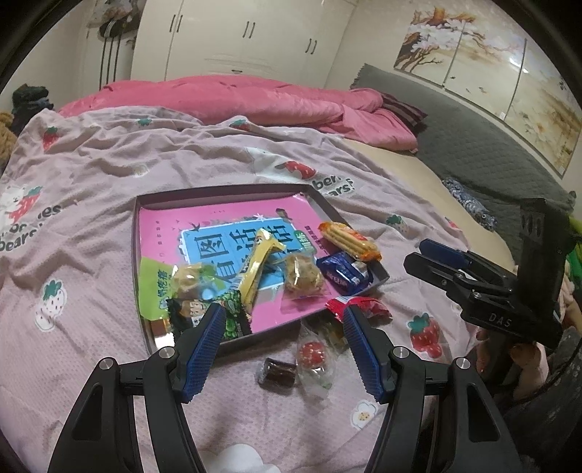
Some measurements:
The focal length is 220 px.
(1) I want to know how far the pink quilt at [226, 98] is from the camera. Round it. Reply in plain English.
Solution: The pink quilt at [226, 98] lies at roughly 0.59 meters from the camera.
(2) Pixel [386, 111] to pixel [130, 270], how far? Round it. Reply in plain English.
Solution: A string stretched from pixel [386, 111] to pixel [130, 270] would measure 1.75 meters.
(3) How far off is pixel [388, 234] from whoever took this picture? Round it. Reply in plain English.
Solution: The depth of pixel [388, 234] is 0.41 meters.
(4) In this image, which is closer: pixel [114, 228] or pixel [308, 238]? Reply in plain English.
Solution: In the depth comparison of pixel [114, 228] and pixel [308, 238], the closer one is pixel [114, 228].
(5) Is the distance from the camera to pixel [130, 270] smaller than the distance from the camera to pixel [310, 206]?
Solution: yes
